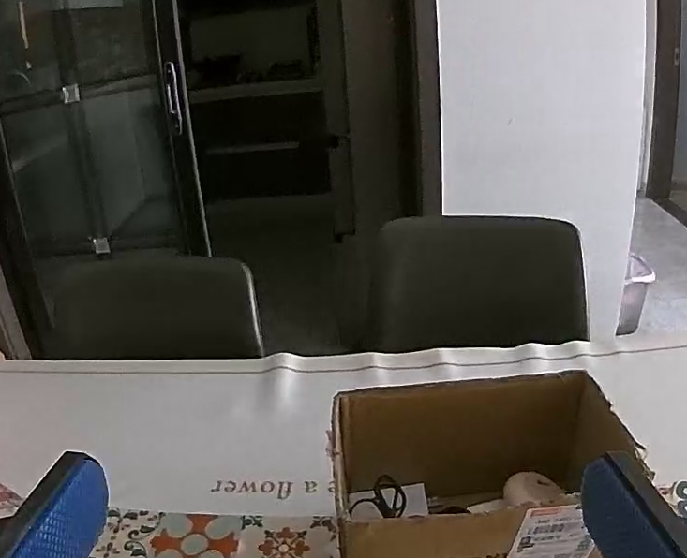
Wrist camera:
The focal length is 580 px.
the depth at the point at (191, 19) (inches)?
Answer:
124.3 inches.
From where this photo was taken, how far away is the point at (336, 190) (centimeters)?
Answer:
190.0 centimeters.
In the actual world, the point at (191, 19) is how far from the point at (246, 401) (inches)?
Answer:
120.9 inches.
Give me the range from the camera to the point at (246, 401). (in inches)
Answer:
29.7 inches.
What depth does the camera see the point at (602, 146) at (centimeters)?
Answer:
152.5 centimeters.
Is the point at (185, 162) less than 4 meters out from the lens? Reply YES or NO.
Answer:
YES.
